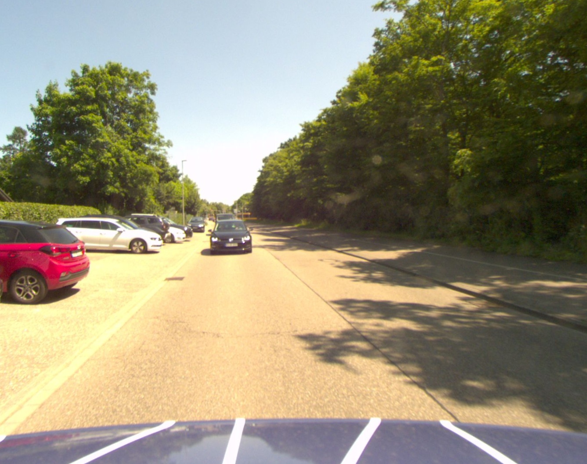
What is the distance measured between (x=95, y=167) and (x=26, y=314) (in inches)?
1011

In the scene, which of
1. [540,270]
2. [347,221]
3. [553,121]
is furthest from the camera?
[347,221]

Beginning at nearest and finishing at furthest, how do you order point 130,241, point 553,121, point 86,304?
point 86,304
point 553,121
point 130,241

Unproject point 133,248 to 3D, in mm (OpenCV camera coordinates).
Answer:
(-6706, 682, 15853)

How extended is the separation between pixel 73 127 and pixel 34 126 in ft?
10.6

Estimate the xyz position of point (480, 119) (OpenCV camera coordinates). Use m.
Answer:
(8.96, -5.59, 20.99)

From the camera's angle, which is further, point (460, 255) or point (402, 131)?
point (402, 131)

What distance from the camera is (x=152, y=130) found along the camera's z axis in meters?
32.7

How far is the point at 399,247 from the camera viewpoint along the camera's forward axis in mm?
17216

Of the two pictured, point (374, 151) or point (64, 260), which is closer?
point (64, 260)

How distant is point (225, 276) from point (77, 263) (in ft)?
14.8

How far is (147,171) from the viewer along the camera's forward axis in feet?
100

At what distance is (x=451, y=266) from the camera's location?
1178 cm

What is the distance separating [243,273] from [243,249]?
6569 mm

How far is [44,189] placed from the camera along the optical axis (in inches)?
1235

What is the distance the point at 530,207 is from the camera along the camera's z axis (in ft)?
51.4

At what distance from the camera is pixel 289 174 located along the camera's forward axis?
55.9 m

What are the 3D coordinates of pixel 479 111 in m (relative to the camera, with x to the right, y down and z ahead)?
(8.91, -5.93, 20.89)

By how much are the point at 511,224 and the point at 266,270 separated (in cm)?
1014

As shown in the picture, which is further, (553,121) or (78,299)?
(553,121)

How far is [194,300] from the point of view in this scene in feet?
26.8

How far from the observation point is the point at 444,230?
19491mm

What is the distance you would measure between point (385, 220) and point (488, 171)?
41.0ft
